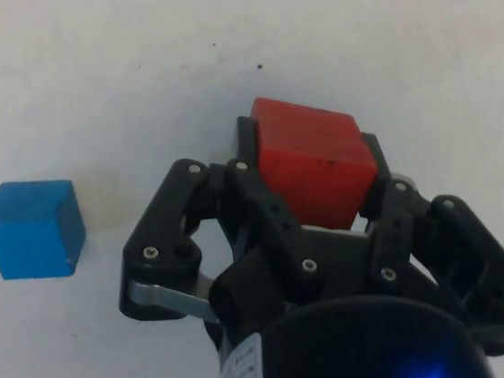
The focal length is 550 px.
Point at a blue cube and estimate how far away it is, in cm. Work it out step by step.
Location: (35, 228)
Edges: (31, 182), (36, 278)
Size in pixels = √((36 - 31)² + (278 - 182)²) = 96 px
Physical size ≈ 6.8 cm
Distance = focal length × physical size / size in pixels = 550 × 6.8 / 96 = 39.0 cm
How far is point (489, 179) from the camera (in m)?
0.406
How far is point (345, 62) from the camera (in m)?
0.350
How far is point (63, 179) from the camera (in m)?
0.395
